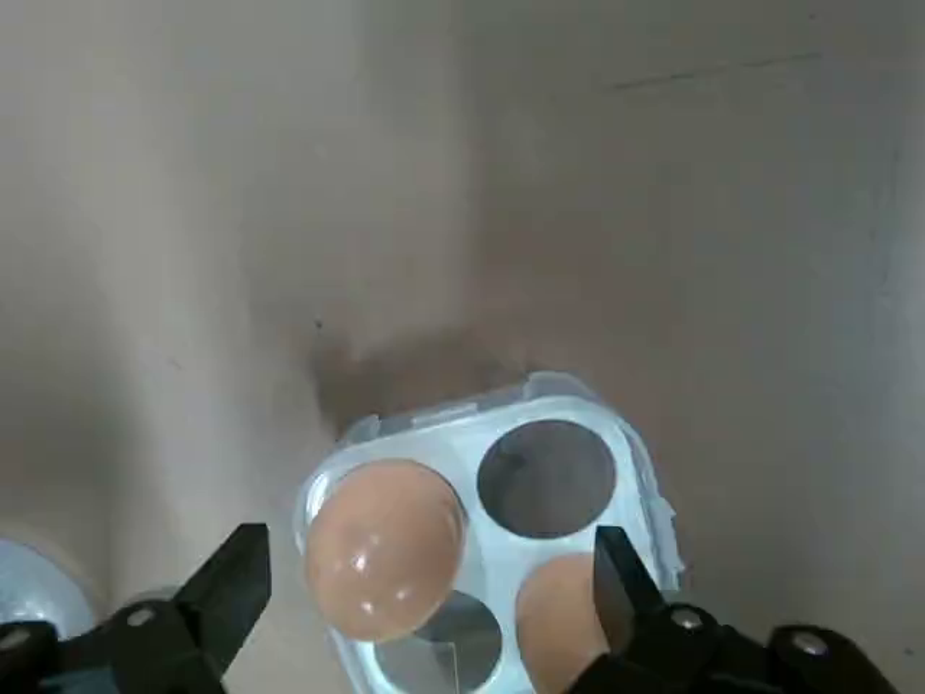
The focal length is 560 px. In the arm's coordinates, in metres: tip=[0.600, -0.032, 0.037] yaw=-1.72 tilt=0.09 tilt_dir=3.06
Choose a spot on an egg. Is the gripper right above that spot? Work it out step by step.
Egg: pixel (386, 535)
Where the gripper would land: (435, 536)
Offset right in the picture ~ -0.011 m
Offset up in the picture ~ 0.007 m
Picture right, in the arm's axes = (cos(yaw), sin(yaw)) = (cos(-1.72), sin(-1.72)) = (-0.149, -0.989)
Picture up, in the arm's axes = (-sin(yaw), cos(yaw)) = (0.989, -0.149)
Move = offset right * picture right + offset up * picture up = -0.011 * (-0.149, -0.989) + 0.007 * (0.989, -0.149) = (0.009, 0.010) m
New position = tip + move = (0.600, -0.032) + (0.009, 0.010) = (0.609, -0.022) m
Distance to move = sqrt(0.009**2 + 0.010**2) = 0.013 m
Lined up (within 0.02 m)? 0.013 < 0.02, so yes
